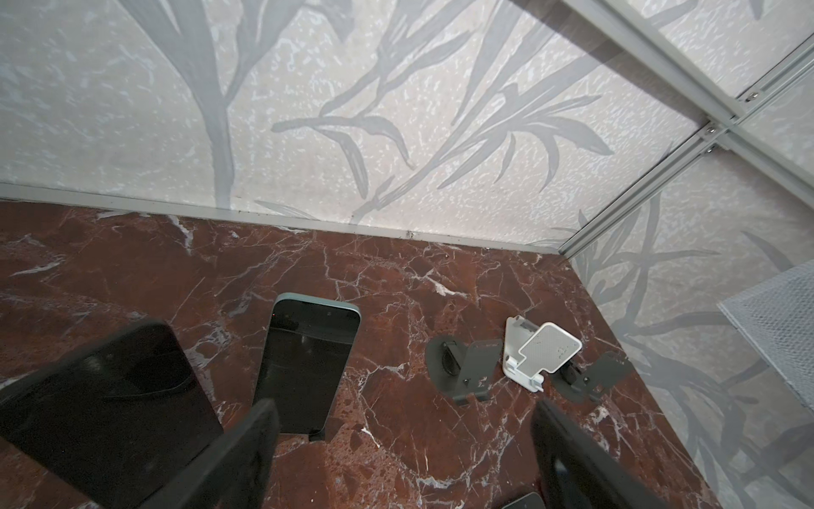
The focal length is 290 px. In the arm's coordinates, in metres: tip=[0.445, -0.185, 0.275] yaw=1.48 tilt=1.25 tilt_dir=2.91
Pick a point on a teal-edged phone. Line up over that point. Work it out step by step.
Teal-edged phone: at (308, 366)
Spot straight below the gripper: (293, 499)
Offset right in the picture ~ -0.019 m (measured in the arm's xy plane; from this camera angle, the point appears right of the landing spot)
Offset up in the picture ~ 0.078 m
Picture right, in the arm's axes = (cos(yaw), sin(yaw)) = (cos(1.48), sin(1.48)) = (0.091, 0.996)
Picture up, in the arm's axes = (-sin(yaw), cos(yaw)) = (-0.996, 0.091)
Move = offset right * picture right + offset up * picture up = -0.019 * (0.091, 0.996) + 0.078 * (-0.996, 0.091) = (-0.079, -0.012) m
Target = tip + move = (0.445, -0.185) + (-0.079, -0.012) = (0.366, -0.197) m
Distance to move = sqrt((-0.079)**2 + (-0.012)**2) = 0.080 m
Already lined up (within 0.02 m)? 0.080 >= 0.02, so no
